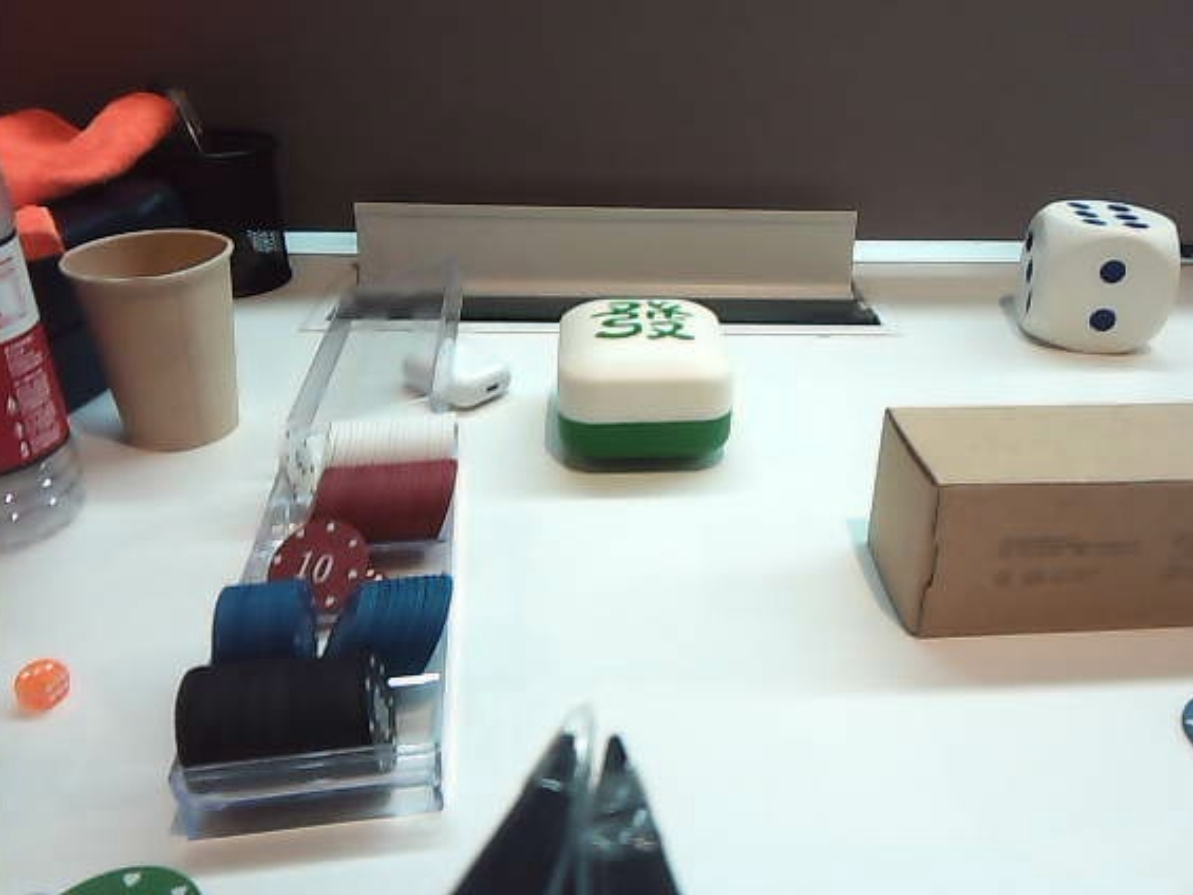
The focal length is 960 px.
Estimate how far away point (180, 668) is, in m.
0.343
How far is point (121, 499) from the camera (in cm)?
43.8
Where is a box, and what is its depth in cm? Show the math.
Pixel: (1105, 516)
Edge pixels: (1100, 403), (1105, 629)
Size in the image = √((1105 - 1100)² + (629 - 403)²) = 226 px
True size ≈ 9.1 cm
Depth = focal length · true size / size in the image = 960 · 9.1 / 226 = 38.7 cm
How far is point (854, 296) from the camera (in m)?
0.706
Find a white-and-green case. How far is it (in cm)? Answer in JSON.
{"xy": [640, 378], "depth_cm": 44.8}
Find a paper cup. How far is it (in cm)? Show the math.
Pixel: (155, 336)
Edge pixels: (145, 231), (152, 451)
Size in the image = √((152 - 145)² + (451 - 231)²) = 220 px
True size ≈ 10.9 cm
Depth = focal length · true size / size in the image = 960 · 10.9 / 220 = 47.6 cm
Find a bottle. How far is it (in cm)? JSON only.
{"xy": [17, 410], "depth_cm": 38.5}
